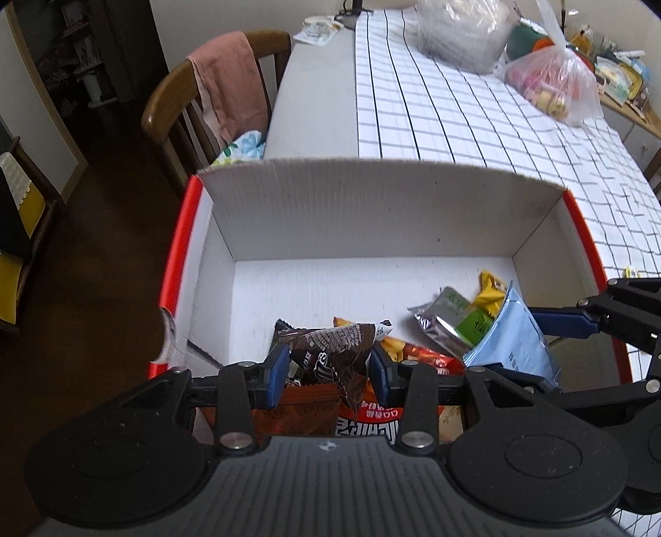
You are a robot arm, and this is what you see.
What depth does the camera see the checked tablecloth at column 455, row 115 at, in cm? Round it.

39 centimeters

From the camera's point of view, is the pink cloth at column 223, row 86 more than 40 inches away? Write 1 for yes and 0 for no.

0

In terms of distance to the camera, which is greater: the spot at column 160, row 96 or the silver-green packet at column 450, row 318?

the spot at column 160, row 96

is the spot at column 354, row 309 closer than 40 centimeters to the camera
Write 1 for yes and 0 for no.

1

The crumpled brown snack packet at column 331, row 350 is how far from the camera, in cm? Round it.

13 centimeters

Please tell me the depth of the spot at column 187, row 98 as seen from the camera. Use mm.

471 millimeters

